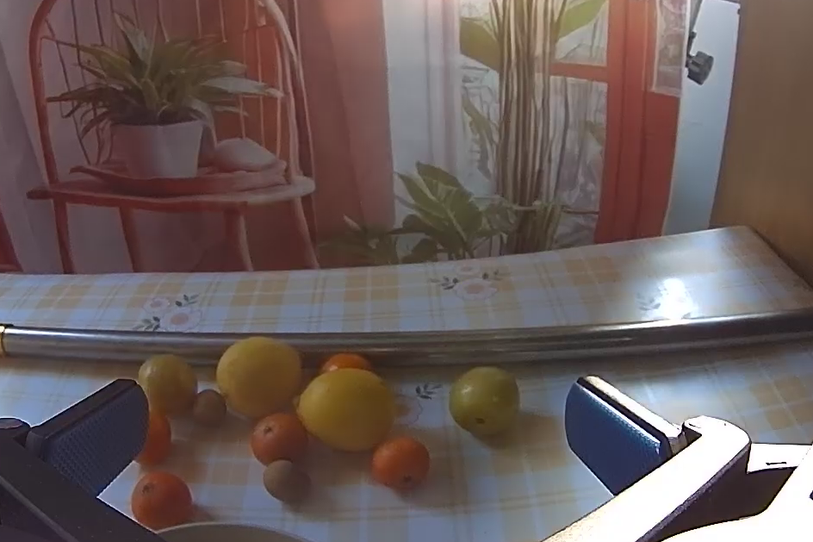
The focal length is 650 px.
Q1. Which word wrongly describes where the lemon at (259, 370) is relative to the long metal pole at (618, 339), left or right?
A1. right

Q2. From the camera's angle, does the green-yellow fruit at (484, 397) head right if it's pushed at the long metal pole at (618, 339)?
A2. yes

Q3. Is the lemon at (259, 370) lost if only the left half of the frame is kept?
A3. no

